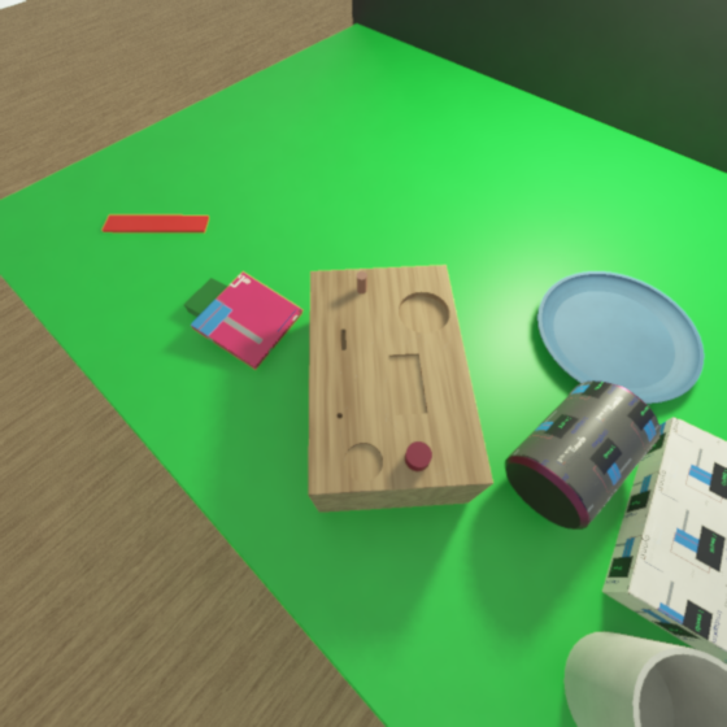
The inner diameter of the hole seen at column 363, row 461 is 2.9 centimetres.
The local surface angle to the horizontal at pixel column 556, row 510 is 90 degrees.
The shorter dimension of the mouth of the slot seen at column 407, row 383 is 2.6 centimetres.
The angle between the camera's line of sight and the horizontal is 61 degrees.
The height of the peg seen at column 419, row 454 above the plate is 1.3 centimetres.
